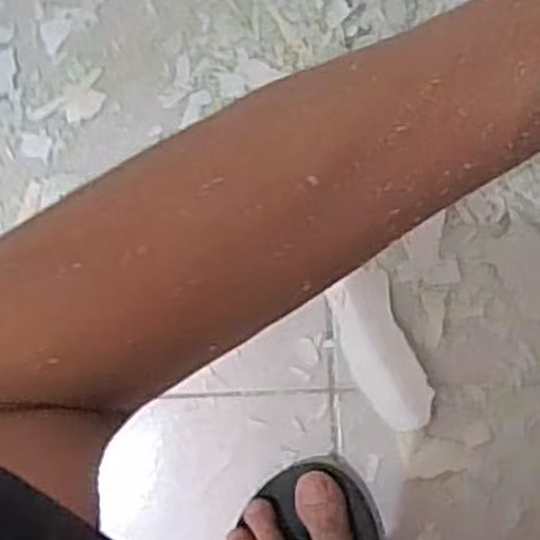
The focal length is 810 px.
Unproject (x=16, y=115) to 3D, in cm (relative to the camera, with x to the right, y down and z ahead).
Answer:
(-17.4, -10.7, 57.9)

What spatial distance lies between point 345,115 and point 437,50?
0.034 meters

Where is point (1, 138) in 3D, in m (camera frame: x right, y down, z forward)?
(-0.184, -0.091, 0.579)

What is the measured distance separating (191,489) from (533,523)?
23.0 cm

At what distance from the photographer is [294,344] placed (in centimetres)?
55.1

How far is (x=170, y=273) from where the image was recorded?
0.207 m

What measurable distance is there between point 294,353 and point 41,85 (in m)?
0.255

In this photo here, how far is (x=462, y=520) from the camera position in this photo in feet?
1.754

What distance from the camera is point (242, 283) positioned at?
0.213 meters

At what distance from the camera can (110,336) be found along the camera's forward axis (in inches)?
7.99

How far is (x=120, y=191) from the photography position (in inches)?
8.73

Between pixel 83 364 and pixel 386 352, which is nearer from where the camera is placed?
pixel 83 364

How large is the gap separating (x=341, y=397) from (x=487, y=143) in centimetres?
34.8

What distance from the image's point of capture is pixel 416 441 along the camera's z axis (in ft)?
1.777

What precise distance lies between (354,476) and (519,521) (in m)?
0.113

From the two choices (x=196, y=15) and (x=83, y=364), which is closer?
(x=83, y=364)

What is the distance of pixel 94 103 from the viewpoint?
1.883 feet

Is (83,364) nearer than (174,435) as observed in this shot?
Yes

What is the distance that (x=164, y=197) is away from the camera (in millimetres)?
214

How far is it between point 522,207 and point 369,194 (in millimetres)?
348

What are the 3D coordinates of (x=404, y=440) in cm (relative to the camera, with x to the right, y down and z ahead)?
(9.1, 11.5, 54.2)
